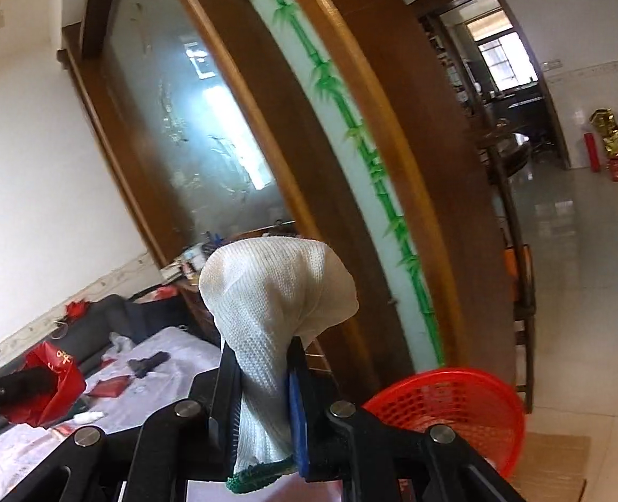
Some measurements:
The depth at the surface at <247, 196> is 993 mm.
The z-distance from the camera to the white knit glove near <276, 296> is 115 mm.
The distance separating the red basket near <452, 398> and the white knit glove near <276, 296> is roughly 366 mm.
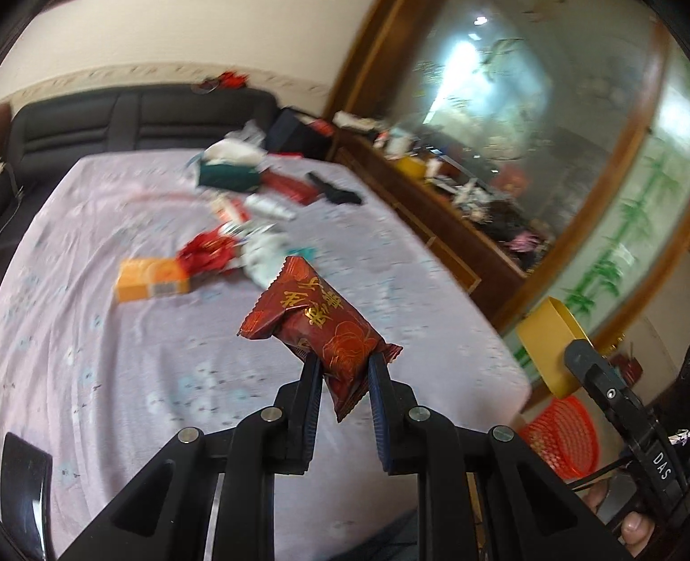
The depth at the surface at <421, 200> is 875 mm.
The z-distance from the camera to the glossy dark-red snack wrapper near <322, 331> is 111 mm.
The distance separating the glossy dark-red snack wrapper near <322, 331> and the surface at <309, 123> is roughly 1513 mm.
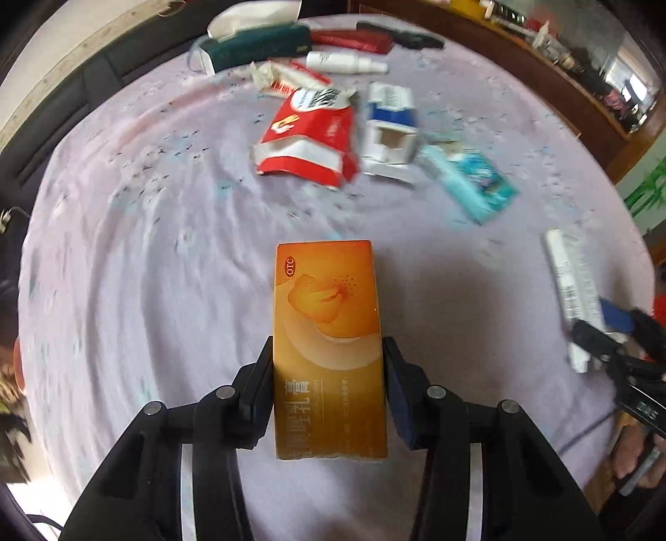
The depth at the surface at <203, 371> is 130 mm.
The z-distance from the camera to the long orange cardboard box near <329, 333> is 99 mm.
The distance separating the surface at <146, 338> and the long orange cardboard box near <329, 333> is roughly 128 mm.
